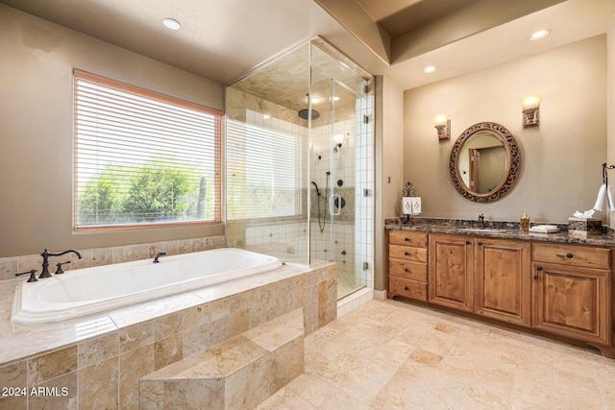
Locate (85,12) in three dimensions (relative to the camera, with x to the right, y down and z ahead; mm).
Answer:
(-1684, -1462, 1974)

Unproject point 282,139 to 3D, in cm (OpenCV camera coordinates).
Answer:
(-33, -87, 348)

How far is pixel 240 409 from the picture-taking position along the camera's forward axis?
4.50 feet

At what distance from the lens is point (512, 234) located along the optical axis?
225 cm

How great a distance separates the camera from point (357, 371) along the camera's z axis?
5.73 ft

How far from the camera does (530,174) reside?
8.58 feet

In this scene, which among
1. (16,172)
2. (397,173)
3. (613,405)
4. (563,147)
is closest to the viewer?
(613,405)

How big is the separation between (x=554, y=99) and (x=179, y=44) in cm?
358

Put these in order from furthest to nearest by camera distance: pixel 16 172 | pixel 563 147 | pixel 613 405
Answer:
pixel 563 147, pixel 16 172, pixel 613 405

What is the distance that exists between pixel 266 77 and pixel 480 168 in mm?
2631

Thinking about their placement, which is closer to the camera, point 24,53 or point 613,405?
point 613,405

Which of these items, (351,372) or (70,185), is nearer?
(351,372)

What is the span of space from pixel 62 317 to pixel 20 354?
29 cm

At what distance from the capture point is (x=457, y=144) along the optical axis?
302 cm

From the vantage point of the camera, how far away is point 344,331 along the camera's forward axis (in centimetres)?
228

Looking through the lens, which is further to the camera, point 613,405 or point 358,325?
point 358,325

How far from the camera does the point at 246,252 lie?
2854mm

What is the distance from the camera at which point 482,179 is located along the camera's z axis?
2.87 metres

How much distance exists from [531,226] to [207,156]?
3.57 m

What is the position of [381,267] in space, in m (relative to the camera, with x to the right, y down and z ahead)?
(0.86, 0.73, 3.04)

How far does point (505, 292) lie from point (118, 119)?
3.86 meters

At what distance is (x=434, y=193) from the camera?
3219 millimetres

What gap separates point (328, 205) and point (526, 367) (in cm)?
206
